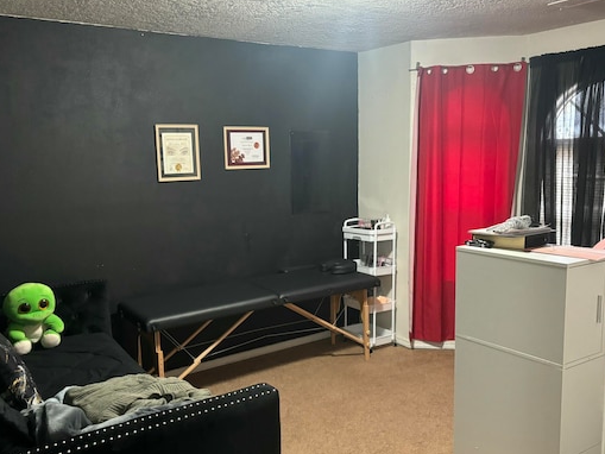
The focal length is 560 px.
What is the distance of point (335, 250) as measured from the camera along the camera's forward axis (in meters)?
4.55

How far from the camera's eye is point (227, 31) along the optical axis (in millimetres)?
3608

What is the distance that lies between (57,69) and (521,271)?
2822 mm

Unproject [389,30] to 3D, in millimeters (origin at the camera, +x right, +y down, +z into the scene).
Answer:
(569, -1288, 3644)

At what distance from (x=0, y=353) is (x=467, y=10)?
2.86m

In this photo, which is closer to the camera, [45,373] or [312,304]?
[45,373]

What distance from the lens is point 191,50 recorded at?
12.3 ft

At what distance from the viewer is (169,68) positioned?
12.1 ft

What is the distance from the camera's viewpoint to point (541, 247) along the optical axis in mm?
2094

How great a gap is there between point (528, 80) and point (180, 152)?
2.44 meters

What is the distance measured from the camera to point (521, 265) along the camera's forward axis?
1.95 m

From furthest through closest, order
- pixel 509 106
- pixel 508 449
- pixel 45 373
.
pixel 509 106 > pixel 45 373 > pixel 508 449

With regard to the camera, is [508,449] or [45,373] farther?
[45,373]

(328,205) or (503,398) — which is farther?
(328,205)

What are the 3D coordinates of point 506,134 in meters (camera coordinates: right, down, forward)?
(1.45, -0.65, 3.91)

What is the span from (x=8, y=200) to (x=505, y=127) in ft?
10.6

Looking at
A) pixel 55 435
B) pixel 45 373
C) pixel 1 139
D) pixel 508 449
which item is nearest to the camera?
pixel 55 435

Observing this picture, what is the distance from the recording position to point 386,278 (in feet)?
14.5

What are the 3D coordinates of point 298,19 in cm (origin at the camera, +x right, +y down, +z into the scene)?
(-2, -123, 332)

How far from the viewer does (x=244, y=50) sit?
395 cm

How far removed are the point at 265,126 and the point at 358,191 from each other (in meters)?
1.01

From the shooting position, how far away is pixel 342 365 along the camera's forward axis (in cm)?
398

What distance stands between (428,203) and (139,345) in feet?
7.38
